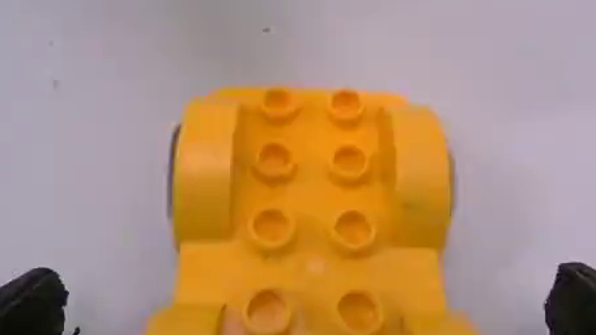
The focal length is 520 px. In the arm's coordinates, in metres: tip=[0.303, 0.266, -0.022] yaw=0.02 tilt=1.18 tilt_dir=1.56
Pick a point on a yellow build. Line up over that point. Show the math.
Yellow build: at (309, 310)
Spot straight below the gripper: (309, 295)
Gap right in the picture ≈ 0.000 m
Gap up in the picture ≈ -0.004 m
Picture right, in the arm's axes = (cos(yaw), sin(yaw)) = (cos(0.02), sin(0.02)) = (1.000, 0.020)
Picture up, in the arm's axes = (-sin(yaw), cos(yaw)) = (-0.020, 1.000)
Move = gap right × picture right + gap up × picture up = 0.000 × (1.000, 0.020) + (-0.004) × (-0.020, 1.000) = (0.000, -0.004) m
Target = tip + move = (0.303, 0.266) + (0.000, -0.004) = (0.303, 0.262) m
Length of the move = √(0.000² + (-0.004)²) = 0.004 m
Lined up before the move (within 0.02 m)? 0.004 < 0.02, so yes
